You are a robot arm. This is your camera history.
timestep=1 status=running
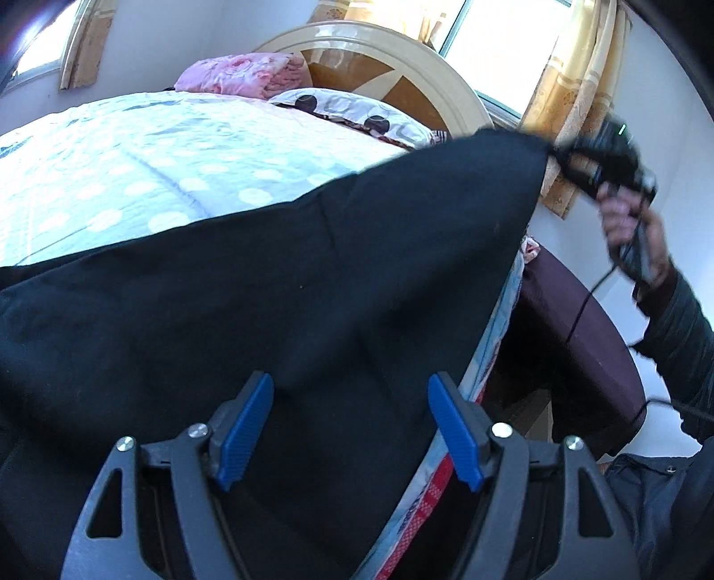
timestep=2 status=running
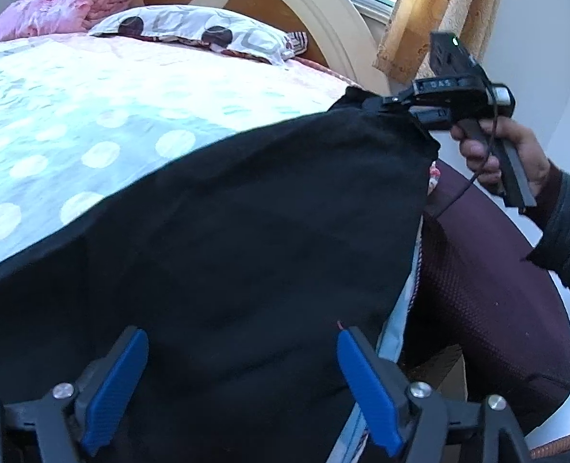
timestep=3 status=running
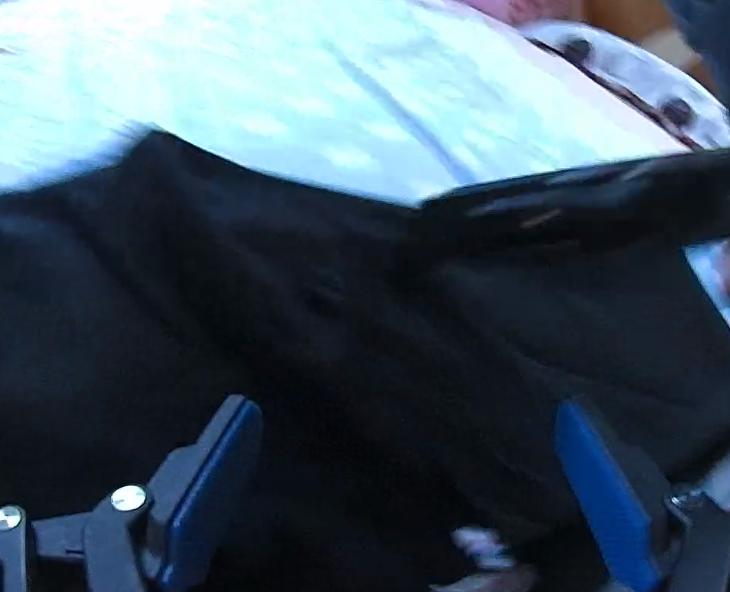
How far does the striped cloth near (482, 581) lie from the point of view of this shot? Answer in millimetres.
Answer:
About 120 mm
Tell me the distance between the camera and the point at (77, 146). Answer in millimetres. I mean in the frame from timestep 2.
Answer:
About 184 mm
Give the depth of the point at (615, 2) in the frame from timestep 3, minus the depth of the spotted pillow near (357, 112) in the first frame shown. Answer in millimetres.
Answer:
351 mm
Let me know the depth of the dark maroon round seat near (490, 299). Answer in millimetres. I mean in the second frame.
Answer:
About 247 mm
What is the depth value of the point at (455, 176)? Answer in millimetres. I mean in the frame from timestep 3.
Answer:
About 294 mm
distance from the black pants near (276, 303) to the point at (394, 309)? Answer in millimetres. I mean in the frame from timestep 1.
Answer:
About 62 mm
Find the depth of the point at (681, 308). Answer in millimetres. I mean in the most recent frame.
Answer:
About 246 mm
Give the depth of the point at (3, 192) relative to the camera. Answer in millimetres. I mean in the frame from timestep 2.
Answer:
About 127 mm
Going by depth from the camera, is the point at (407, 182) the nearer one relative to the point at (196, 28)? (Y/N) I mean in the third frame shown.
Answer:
Y
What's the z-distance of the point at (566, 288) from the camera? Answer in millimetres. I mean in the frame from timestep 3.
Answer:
About 228 mm
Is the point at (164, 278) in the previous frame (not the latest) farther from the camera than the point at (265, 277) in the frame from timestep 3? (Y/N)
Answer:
N
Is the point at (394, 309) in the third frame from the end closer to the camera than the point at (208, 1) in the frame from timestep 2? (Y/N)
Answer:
Y
